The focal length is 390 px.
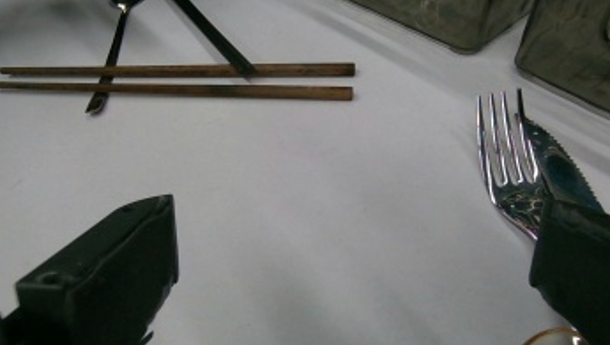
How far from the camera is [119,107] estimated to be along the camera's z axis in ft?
0.79

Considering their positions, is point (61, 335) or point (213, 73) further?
point (213, 73)

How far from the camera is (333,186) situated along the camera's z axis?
6.92 inches

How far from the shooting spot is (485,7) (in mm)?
197

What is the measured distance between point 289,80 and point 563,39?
13.9cm

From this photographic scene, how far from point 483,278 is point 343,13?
0.20 meters

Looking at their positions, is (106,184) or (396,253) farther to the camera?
(106,184)

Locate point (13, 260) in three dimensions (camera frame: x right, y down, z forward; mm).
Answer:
(-135, 41, 180)

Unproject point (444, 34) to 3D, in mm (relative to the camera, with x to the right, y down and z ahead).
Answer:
(80, -79, 219)

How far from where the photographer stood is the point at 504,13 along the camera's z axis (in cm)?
20.9

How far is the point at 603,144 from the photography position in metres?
0.17

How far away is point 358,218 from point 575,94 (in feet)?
0.41

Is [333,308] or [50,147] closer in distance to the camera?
[333,308]

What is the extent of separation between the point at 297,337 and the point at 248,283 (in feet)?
0.10

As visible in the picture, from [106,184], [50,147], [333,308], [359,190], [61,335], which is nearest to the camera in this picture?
[61,335]

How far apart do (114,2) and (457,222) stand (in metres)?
0.32

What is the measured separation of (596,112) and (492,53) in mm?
62

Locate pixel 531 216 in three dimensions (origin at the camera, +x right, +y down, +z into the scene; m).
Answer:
(0.089, 0.017, 0.148)

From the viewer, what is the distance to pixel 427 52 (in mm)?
224

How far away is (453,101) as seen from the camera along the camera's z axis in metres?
0.20

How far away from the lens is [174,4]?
31.4 centimetres

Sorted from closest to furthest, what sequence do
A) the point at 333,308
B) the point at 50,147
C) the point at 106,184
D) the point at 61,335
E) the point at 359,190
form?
the point at 61,335 < the point at 333,308 < the point at 359,190 < the point at 106,184 < the point at 50,147

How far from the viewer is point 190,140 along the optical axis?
211 mm
